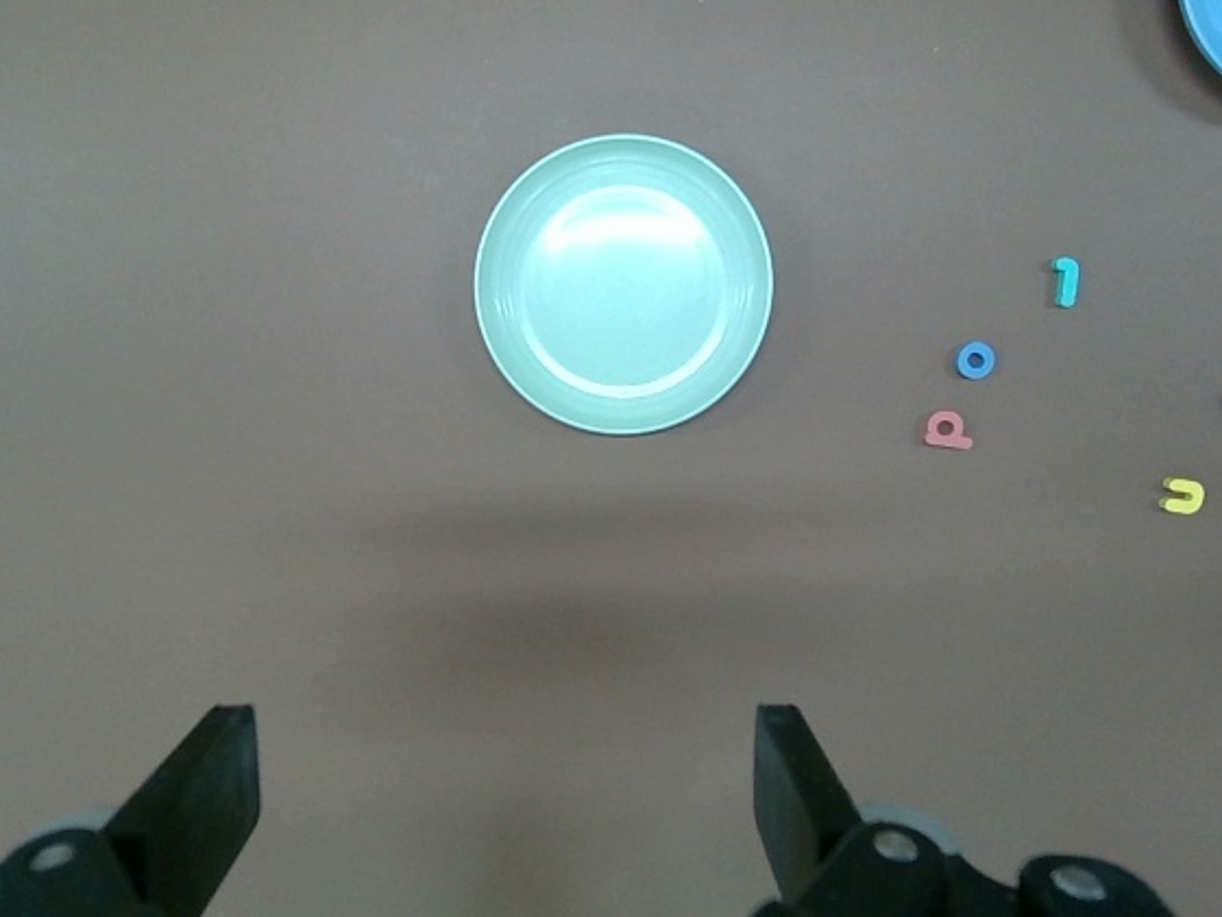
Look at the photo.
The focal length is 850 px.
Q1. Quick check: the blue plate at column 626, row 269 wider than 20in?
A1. Nope.

